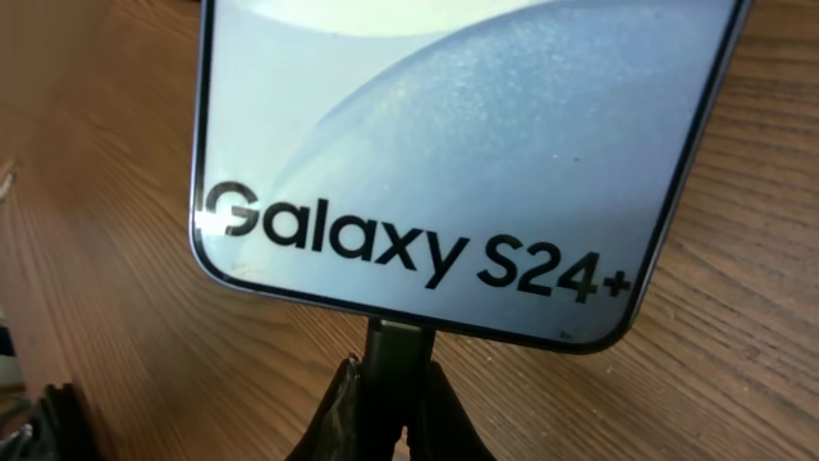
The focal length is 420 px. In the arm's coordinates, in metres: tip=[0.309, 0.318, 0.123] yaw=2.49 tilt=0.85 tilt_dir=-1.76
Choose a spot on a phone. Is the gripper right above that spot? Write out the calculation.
Phone: pixel (444, 142)
Spot straight below the gripper: (525, 371)
Gap right in the picture ≈ 0.026 m (as if seen from straight overhead; perspective puts the point's pixel left of the landing spot)
Gap up in the picture ≈ 0.036 m
Picture right, in the arm's axes = (cos(yaw), sin(yaw)) = (cos(2.49), sin(2.49)) = (-0.795, 0.606)
Picture up, in the arm's axes = (-sin(yaw), cos(yaw)) = (-0.606, -0.795)
Move = gap right × picture right + gap up × picture up = 0.026 × (-0.795, 0.606) + 0.036 × (-0.606, -0.795) = (-0.042, -0.013) m
Target = tip + move = (0.309, 0.318) + (-0.042, -0.013) = (0.267, 0.305) m
Length of the move = √((-0.042)² + (-0.013)²) = 0.044 m
Lined up (within 0.02 m)? 0.044 ≥ 0.02, so no
